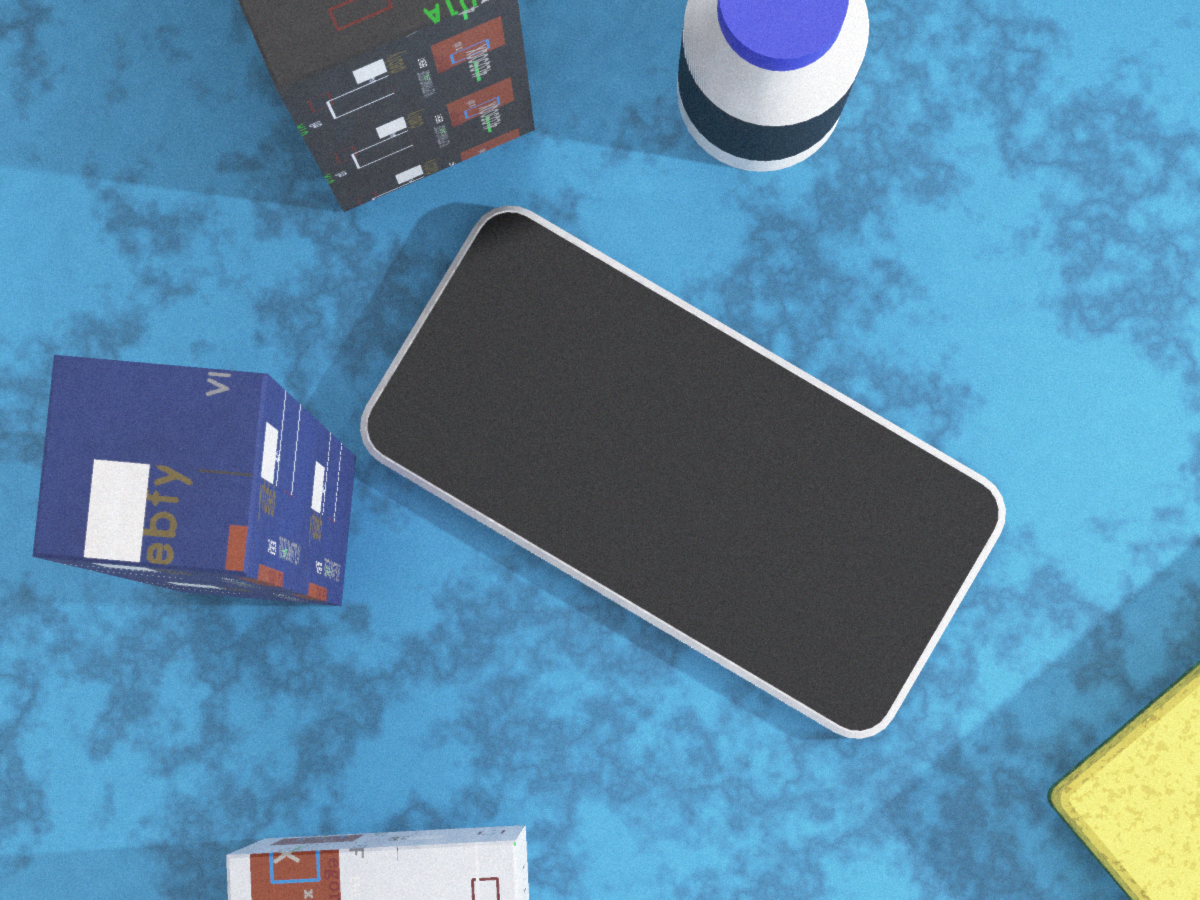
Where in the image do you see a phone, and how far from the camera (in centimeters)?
(683, 471), 72.9 centimeters

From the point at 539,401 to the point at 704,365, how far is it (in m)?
0.044

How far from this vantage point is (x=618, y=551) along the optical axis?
727 mm

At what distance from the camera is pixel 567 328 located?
0.732 meters

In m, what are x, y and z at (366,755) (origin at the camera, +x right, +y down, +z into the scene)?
(-0.061, 0.079, 0.731)

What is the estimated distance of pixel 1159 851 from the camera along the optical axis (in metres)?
0.704

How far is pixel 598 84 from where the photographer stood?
29.37 inches

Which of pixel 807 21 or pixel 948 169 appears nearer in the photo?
pixel 807 21

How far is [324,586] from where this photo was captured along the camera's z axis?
2.252ft

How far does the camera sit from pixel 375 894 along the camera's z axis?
2.139 ft

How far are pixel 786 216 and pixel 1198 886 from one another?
0.202 meters

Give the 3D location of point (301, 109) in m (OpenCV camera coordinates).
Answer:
(-0.066, -0.075, 0.617)

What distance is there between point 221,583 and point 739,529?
0.165 metres

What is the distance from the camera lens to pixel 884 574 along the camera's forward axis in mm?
726

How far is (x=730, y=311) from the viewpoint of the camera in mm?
741

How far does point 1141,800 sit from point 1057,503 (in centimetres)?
8.2

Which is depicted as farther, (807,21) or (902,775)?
(902,775)
